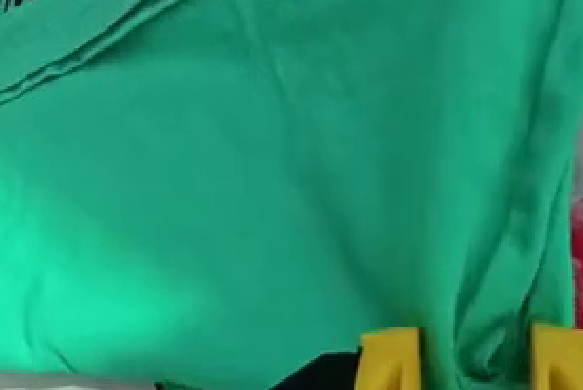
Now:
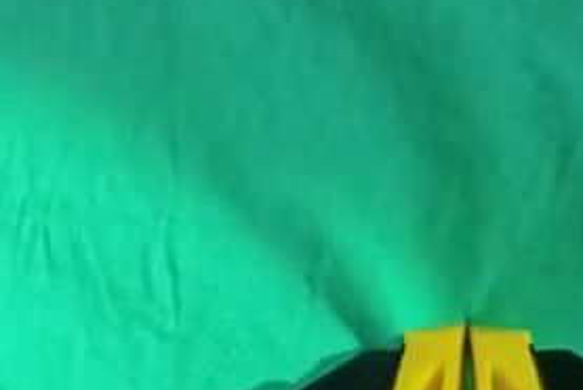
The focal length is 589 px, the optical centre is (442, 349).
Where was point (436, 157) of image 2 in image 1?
[90, 140]
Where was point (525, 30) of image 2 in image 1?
[141, 50]
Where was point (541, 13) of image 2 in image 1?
[151, 36]
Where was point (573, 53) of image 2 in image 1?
[161, 55]
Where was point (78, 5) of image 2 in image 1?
out of view
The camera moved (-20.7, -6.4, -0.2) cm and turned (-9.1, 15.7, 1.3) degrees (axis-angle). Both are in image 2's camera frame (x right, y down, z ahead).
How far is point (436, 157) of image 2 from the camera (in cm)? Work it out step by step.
In image 1: (90, 140)
Lens distortion: too large to triangulate
Estimated depth ~ 15.8 cm
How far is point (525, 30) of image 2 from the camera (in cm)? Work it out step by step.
In image 1: (141, 50)
Lens distortion: too large to triangulate
Estimated depth ~ 15.3 cm
